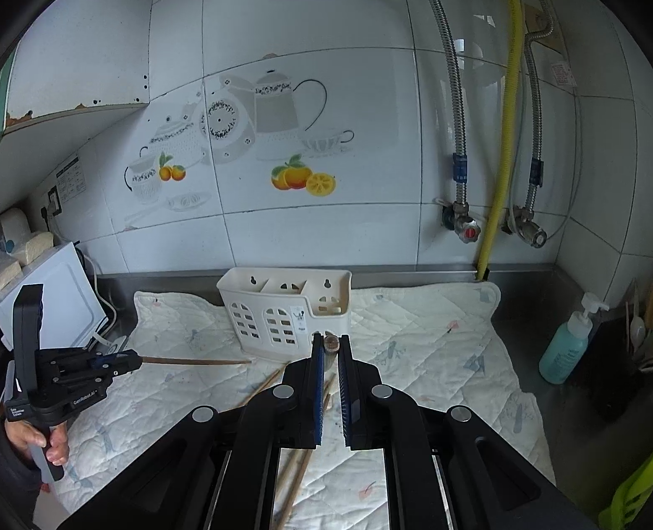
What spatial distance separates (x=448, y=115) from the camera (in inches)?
12.07

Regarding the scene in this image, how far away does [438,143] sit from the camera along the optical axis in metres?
0.330

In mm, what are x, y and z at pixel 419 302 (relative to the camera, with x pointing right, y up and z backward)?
(158, -62, -417)

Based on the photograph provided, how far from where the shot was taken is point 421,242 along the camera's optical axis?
410 millimetres

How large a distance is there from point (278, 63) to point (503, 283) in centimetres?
52.6

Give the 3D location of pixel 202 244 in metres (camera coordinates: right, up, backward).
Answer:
(-0.237, 0.042, -0.455)

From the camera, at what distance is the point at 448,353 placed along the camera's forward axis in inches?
14.92

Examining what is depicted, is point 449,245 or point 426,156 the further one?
point 449,245

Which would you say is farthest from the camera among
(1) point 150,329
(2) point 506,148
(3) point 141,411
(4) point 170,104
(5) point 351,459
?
(1) point 150,329

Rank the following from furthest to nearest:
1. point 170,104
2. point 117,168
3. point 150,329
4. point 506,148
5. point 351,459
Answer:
point 150,329 > point 117,168 > point 170,104 > point 506,148 > point 351,459

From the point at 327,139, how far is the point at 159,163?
1.023 ft

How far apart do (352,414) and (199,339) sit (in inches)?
18.85

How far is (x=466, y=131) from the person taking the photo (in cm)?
31.3

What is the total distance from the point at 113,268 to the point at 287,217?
51.9cm

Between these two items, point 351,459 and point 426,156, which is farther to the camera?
point 426,156

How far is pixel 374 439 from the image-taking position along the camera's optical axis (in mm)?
63

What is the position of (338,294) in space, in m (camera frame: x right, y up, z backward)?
(0.018, -0.044, -0.382)

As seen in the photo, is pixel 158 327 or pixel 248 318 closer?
pixel 248 318

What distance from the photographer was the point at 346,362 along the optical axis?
9.6 centimetres

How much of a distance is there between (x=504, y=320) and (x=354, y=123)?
0.461m

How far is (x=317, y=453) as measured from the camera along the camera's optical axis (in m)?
0.257

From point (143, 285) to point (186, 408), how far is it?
0.332 meters

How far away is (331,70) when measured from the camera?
296 mm
